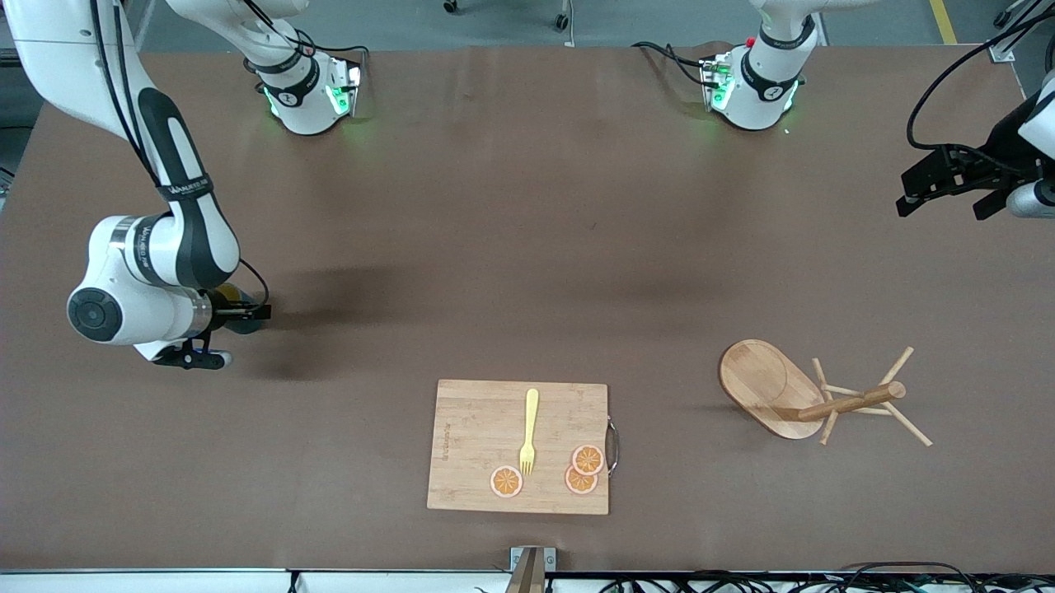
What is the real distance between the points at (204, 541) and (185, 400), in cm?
27.1
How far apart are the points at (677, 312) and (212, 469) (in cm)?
95.7
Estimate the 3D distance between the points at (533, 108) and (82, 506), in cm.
121.9
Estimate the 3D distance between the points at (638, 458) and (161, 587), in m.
0.886
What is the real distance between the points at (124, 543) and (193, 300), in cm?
52.3
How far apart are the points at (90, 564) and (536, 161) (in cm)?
115.6
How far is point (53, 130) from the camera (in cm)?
129.8
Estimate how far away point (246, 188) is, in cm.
124.1
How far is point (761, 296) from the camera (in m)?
1.130
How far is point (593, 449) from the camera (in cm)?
101.0
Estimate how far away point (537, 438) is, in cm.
101.9
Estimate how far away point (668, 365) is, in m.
1.080
